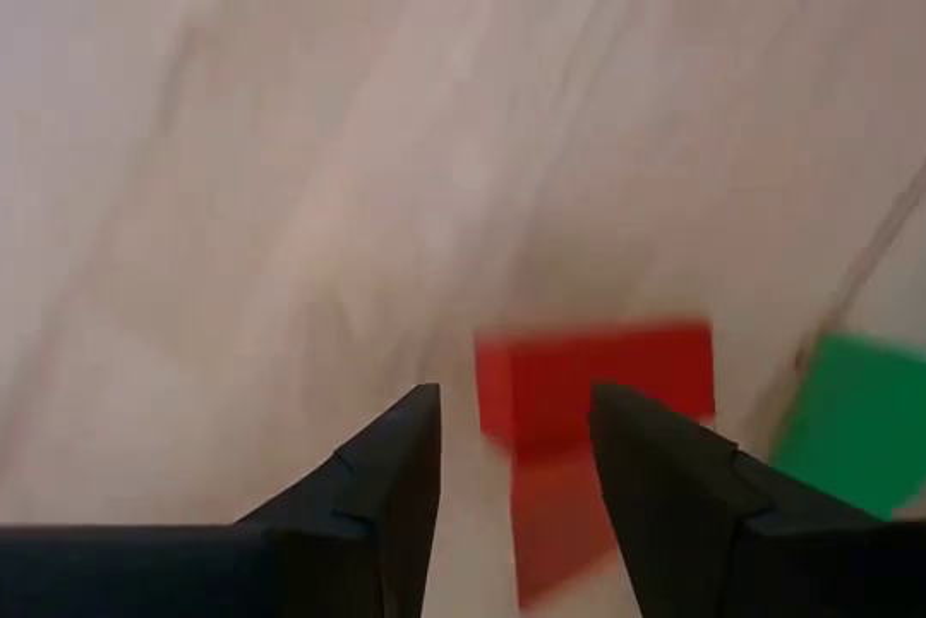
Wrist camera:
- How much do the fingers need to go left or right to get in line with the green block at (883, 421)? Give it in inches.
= 3.7 to the right
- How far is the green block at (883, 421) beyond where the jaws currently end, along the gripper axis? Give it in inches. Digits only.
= 0.8
